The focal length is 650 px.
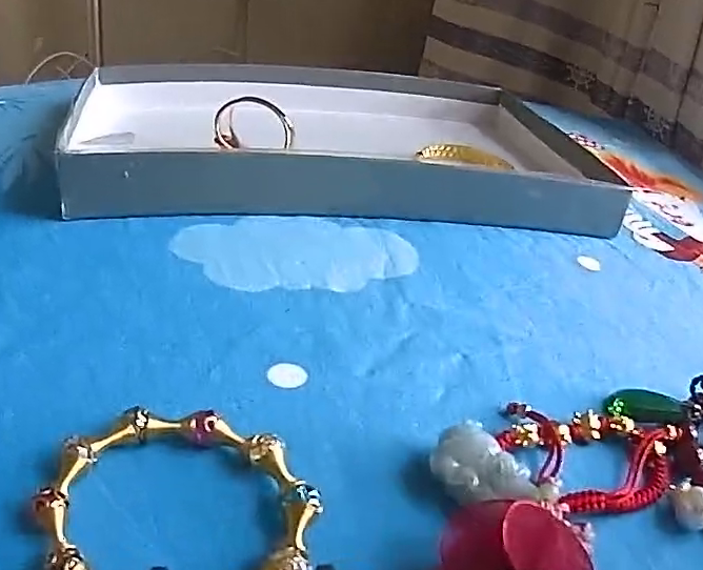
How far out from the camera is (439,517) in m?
0.164

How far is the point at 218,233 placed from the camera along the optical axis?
0.272m

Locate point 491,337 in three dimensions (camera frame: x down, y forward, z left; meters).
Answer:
(0.018, 0.240, -0.053)

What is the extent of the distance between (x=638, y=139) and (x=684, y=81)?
0.080 meters

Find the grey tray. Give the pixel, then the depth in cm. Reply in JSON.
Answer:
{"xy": [330, 196], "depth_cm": 29.2}

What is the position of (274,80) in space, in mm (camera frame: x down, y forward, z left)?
(-139, 420, 47)

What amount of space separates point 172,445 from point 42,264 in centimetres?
11.3

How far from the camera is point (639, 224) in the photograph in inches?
14.90

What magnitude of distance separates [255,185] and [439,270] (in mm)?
87

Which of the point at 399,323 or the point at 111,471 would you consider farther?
the point at 399,323

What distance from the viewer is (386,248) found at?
0.928 feet

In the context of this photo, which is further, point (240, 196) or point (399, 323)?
point (240, 196)

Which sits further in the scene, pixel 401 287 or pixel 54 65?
pixel 54 65

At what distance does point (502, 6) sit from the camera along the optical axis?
728mm

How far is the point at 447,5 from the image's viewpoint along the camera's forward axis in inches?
30.75

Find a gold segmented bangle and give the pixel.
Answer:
[178,522]

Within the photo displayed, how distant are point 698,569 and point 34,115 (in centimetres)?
42.0

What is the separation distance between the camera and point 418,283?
0.263 m

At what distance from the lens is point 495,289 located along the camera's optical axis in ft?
0.887
